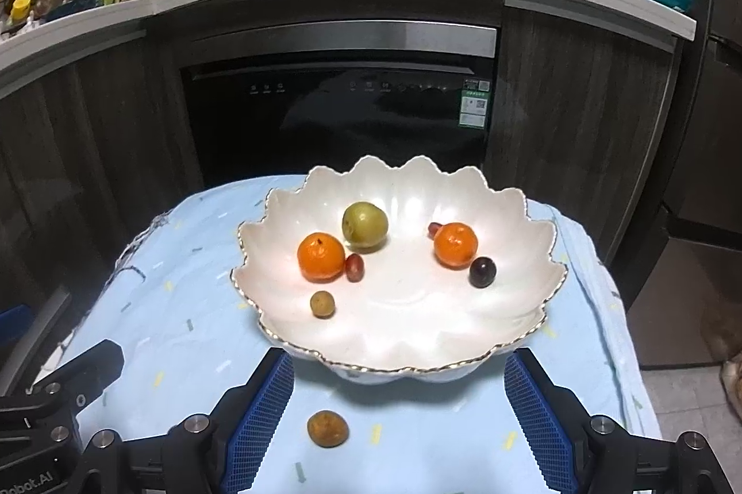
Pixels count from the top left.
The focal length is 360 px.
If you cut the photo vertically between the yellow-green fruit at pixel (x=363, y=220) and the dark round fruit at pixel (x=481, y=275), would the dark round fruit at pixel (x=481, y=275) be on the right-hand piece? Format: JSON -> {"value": "yes"}
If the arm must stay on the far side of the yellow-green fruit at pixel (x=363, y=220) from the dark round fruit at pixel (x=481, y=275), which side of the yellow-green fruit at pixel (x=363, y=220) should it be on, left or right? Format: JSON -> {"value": "left"}
